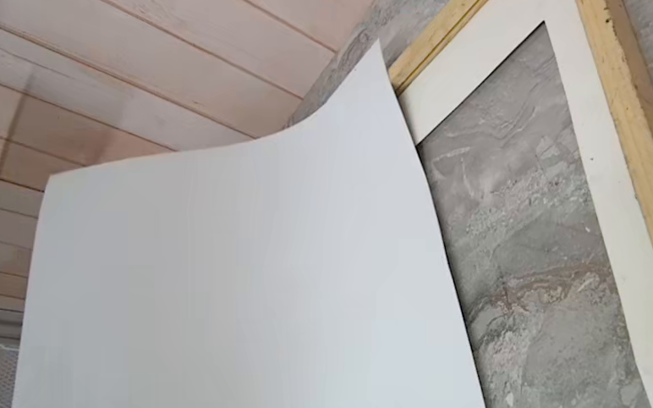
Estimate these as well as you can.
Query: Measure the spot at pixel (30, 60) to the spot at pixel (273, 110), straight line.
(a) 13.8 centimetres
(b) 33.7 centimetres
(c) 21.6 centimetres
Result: (c) 21.6 centimetres
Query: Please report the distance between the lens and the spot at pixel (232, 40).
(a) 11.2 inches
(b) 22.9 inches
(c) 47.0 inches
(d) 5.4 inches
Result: (b) 22.9 inches
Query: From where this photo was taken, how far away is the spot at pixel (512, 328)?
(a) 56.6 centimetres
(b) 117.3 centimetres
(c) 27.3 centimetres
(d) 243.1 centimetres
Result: (c) 27.3 centimetres
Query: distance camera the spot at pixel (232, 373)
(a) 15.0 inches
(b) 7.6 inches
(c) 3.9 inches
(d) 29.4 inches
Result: (a) 15.0 inches
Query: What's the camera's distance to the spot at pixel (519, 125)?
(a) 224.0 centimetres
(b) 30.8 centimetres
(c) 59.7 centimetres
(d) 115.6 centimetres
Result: (b) 30.8 centimetres
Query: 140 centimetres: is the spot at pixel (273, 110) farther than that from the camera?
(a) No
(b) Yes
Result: (a) No
